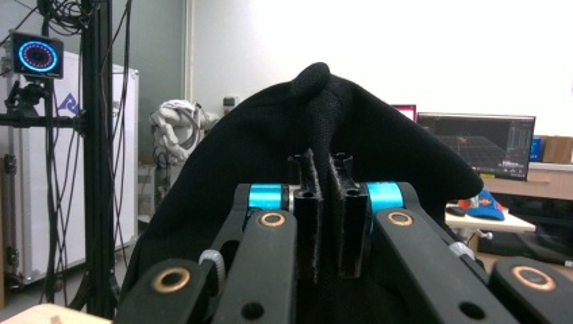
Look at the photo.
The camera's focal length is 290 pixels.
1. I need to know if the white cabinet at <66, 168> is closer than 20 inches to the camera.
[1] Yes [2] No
[2] No
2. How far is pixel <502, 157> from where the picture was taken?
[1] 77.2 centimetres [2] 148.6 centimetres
[2] 148.6 centimetres
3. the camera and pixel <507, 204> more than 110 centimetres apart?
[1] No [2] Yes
[2] Yes
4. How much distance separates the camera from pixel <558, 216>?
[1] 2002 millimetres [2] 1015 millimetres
[1] 2002 millimetres
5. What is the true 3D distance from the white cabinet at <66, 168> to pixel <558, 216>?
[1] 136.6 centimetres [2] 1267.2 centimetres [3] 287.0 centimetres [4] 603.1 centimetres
[3] 287.0 centimetres
